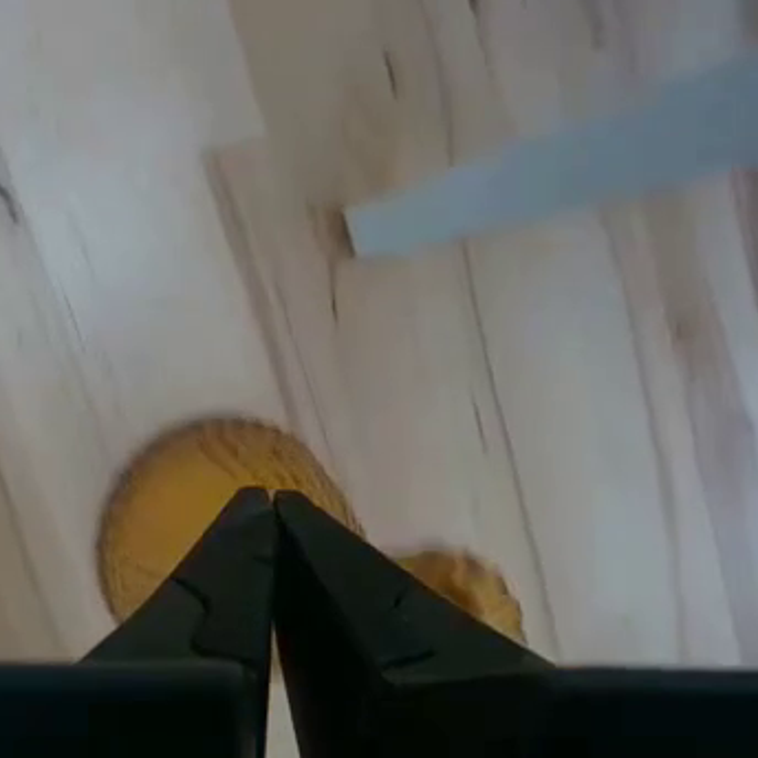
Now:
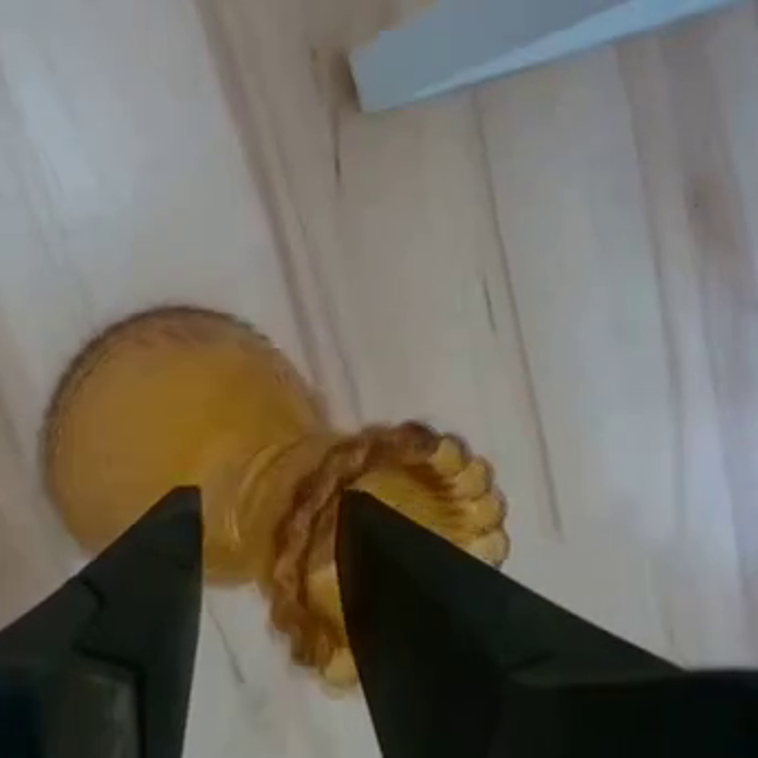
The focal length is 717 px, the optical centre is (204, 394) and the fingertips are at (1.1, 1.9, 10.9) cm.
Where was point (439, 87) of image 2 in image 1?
[435, 239]
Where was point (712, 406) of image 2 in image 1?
[707, 521]
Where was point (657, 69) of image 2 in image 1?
[639, 223]
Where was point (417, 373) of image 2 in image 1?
[419, 492]
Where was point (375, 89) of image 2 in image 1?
[368, 239]
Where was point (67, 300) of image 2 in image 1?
[83, 430]
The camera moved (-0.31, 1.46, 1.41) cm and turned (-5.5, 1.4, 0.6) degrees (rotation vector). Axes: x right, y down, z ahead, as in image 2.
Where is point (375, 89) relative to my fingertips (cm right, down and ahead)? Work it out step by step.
Same point in image 1: (368, 239)
Lens distortion: small
Without the rotation = (368, 239) rotated by (5.5, -1.4, -0.6) degrees = (352, 165)
Shift in y = 165 - 89 = 76 px
Pixels from centre = 165 - 394 = -229 px
Depth = (focal length * move down - pixels from centre * move ahead) / shift = (717 * 1.46 - (-229) * 1.41) / 76 = (1046.82 - (-322.89)) / 76 = 1369.71 / 76 = 18.0 cm
Right of the camera = (x - centre x) * depth / focal length = (375 - 204) * 18.0 / 717 = 4.3 cm
Down from the camera = (y - centre y) * depth / focal length = (89 - 394) * 18.0 / 717 = -7.7 cm
From the fingertips = (right, down, depth) - fingertips = (4.3, -7.7, 18.0) - (1.1, 1.9, 10.9) = (3.2, -9.6, 7.1) cm
Is that point where the fingertips would close? no
